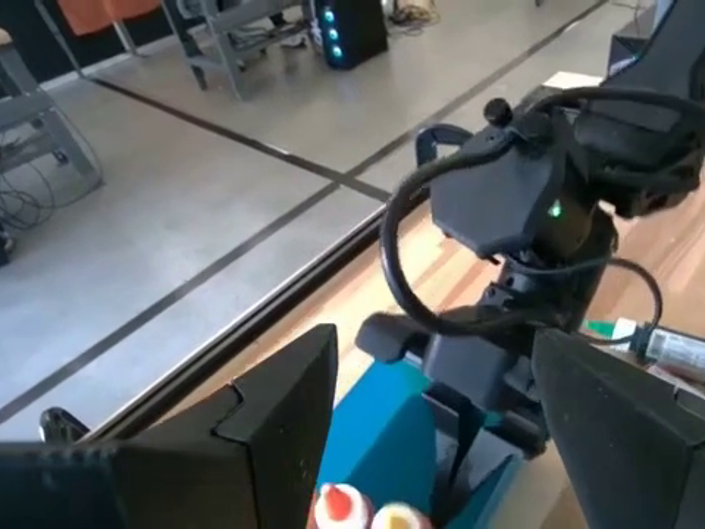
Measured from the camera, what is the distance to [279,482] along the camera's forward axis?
7.0 centimetres

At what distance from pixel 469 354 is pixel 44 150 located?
337.8 centimetres

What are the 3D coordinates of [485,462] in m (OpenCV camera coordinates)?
(0.077, 0.114, 0.267)

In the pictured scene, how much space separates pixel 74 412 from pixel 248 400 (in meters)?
1.959

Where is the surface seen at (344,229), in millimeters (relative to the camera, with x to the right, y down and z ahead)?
(-30, -156, 2183)

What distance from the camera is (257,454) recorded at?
0.061 m

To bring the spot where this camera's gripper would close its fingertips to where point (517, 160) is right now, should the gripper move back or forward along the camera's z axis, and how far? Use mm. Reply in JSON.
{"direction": "forward", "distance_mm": 110}

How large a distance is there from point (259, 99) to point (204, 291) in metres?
2.054

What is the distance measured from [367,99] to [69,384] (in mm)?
2400

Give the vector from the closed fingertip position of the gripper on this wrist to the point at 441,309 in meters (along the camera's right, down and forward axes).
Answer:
(0.072, 0.027, 0.385)

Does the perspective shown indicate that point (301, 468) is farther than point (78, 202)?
No

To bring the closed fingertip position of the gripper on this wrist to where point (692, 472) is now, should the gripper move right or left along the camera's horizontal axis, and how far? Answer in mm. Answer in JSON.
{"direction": "right", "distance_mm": 21}

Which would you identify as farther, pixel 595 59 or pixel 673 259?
pixel 595 59

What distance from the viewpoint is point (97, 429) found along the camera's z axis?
46.0 centimetres

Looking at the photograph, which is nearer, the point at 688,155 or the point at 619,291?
the point at 688,155

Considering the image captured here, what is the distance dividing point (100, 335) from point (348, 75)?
2591 mm

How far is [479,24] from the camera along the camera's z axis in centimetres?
404.7

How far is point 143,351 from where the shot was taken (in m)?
1.868

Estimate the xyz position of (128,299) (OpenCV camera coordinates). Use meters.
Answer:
(-0.953, 0.149, 2.140)

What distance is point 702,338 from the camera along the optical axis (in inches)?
14.19

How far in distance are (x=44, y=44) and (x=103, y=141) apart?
4.764ft

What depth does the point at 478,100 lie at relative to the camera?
2917 mm

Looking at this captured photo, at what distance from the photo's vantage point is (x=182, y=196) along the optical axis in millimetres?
2734

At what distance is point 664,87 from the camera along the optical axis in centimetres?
25.3

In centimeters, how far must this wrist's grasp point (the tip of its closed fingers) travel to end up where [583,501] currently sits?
4.0

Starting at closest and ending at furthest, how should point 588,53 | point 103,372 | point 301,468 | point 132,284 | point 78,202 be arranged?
point 301,468
point 103,372
point 132,284
point 78,202
point 588,53

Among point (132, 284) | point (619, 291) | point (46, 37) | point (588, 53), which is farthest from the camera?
point (46, 37)
